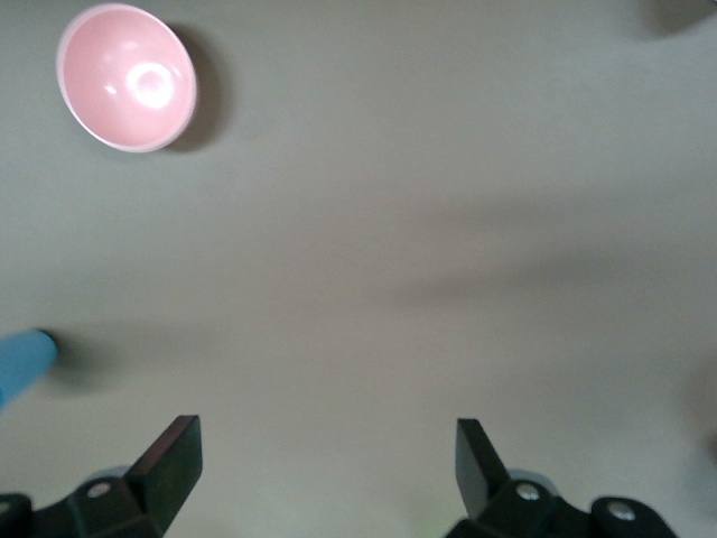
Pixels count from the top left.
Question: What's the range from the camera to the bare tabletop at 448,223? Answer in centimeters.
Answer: around 52.4 cm

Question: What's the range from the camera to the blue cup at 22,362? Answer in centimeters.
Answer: around 50.9 cm

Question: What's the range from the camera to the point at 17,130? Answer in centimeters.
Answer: around 49.9 cm

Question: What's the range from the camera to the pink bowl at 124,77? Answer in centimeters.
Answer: around 46.6 cm

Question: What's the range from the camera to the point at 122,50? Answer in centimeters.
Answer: around 45.4 cm

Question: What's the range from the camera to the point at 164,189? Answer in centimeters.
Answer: around 51.6 cm

